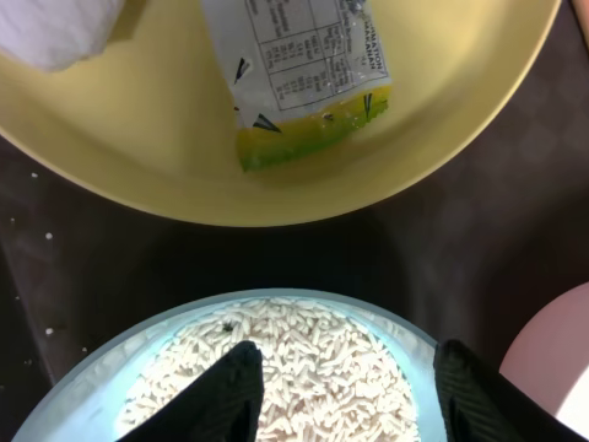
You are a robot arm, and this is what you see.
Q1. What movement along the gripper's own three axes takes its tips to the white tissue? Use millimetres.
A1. left by 75mm, then up by 71mm, then forward by 42mm

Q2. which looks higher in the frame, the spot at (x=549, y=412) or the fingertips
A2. the fingertips

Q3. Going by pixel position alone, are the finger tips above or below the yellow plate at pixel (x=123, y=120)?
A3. below

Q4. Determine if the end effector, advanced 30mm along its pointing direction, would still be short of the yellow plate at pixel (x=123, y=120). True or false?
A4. true

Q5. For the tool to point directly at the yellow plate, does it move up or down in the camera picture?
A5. up

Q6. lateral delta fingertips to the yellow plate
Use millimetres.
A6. left by 65mm

